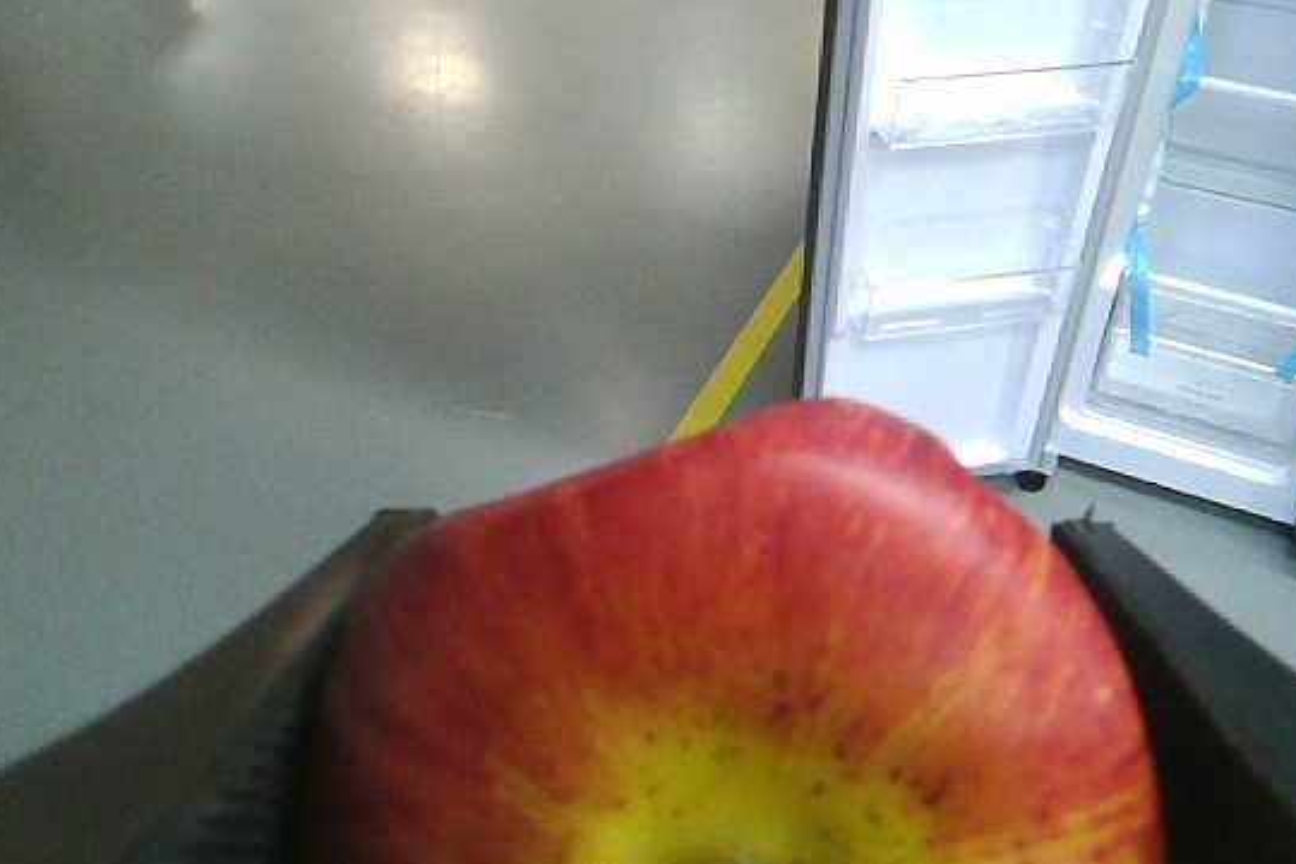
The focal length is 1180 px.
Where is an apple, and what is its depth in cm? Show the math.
Location: (762, 666)
Opposite edges: (334, 659), (1121, 659)
Apparent span = 1121 - 334 = 787 px
Actual span ~ 5.9 cm
Distance = focal length * actual span / apparent span = 1180 * 5.9 / 787 = 8.8 cm
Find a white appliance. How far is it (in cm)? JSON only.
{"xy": [1172, 44], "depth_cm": 136.3}
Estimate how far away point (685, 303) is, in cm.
208.5
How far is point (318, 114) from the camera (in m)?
2.56
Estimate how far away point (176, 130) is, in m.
2.49
